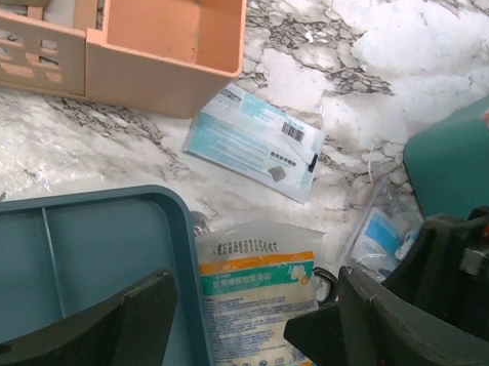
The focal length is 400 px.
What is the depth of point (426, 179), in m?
0.338
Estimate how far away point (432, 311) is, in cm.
15.9
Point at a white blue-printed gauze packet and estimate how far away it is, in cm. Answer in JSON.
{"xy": [241, 133], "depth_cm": 28.5}
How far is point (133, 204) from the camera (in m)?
0.250
